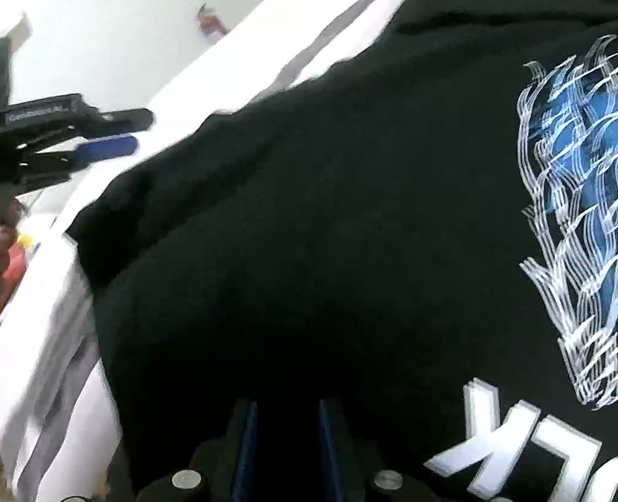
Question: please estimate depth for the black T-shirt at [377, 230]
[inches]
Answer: 6.2 in

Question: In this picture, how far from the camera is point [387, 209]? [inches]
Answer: 6.4 in

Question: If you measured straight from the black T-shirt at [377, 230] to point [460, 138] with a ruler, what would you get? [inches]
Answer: 2.7 in

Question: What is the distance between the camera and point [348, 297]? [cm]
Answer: 14.6 cm

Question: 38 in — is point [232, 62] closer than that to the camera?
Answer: yep

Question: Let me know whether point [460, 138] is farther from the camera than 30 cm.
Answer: nope

